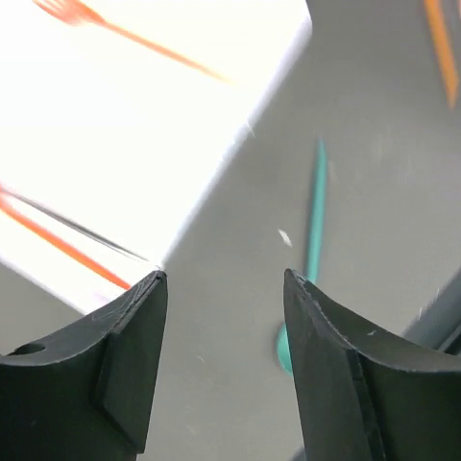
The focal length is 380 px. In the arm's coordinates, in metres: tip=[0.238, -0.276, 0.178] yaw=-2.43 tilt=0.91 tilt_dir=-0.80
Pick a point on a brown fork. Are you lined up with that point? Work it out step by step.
Brown fork: at (86, 14)
Going straight down, the gripper lands at: (240, 262)
Gap right in the picture ≈ -0.123 m
Gap up in the picture ≈ 0.203 m
Picture right, in the arm's axes = (cos(yaw), sin(yaw)) = (cos(-2.43), sin(-2.43)) = (-0.757, -0.653)
Picture up, in the arm's axes = (-sin(yaw), cos(yaw)) = (0.653, -0.757)
Move = gap right * picture right + gap up * picture up = -0.123 * (-0.757, -0.653) + 0.203 * (0.653, -0.757) = (0.226, -0.073) m
Goal = tip + move = (0.238, -0.276) + (0.226, -0.073) = (0.464, -0.349) m
Distance to move = sqrt(0.226^2 + (-0.073)^2) = 0.237 m
Lined up (within 0.02 m)? 0.237 >= 0.02, so no
